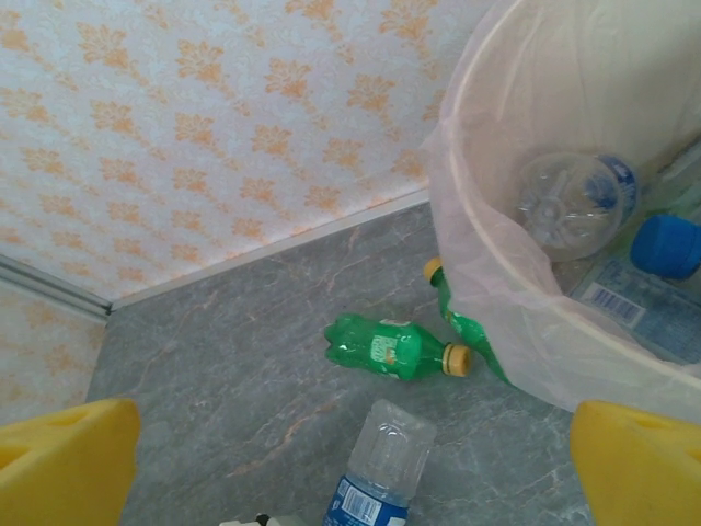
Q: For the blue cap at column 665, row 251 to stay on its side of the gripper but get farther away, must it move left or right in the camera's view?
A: right
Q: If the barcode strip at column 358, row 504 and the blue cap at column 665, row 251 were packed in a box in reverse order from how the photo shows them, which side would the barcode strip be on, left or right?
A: right
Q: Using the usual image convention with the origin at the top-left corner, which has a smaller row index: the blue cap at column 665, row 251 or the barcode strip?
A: the blue cap
